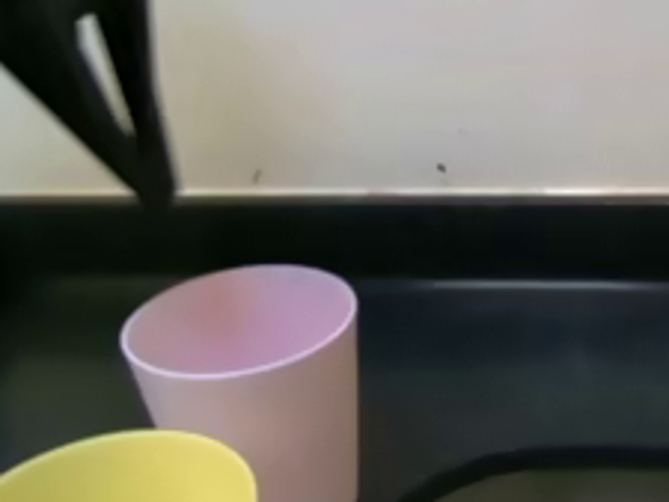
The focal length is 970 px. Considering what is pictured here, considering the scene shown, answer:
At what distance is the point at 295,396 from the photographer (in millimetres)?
298

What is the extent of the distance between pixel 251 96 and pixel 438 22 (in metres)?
0.097

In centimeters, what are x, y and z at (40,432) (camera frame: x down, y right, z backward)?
(7.1, -11.2, -40.6)

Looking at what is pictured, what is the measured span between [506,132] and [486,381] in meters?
0.125

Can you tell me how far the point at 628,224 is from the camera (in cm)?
43.2

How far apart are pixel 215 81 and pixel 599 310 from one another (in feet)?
0.685

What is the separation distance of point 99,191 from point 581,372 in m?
0.262

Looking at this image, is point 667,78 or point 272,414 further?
point 667,78

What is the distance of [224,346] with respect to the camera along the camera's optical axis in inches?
13.34

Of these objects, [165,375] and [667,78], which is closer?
[165,375]

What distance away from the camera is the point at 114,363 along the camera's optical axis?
0.446 metres

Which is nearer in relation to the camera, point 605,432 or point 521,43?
point 605,432

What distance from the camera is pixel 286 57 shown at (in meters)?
0.463

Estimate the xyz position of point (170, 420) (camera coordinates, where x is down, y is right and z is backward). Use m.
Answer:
(0.051, -0.047, -0.306)

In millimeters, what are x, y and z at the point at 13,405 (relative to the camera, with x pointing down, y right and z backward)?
(64, -128, -428)

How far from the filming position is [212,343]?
0.338 metres

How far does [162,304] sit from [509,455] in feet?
0.430

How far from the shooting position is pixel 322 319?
330 mm

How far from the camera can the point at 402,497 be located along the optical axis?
13.15 inches

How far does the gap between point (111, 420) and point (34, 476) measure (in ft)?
0.496

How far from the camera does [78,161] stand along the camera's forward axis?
0.513m
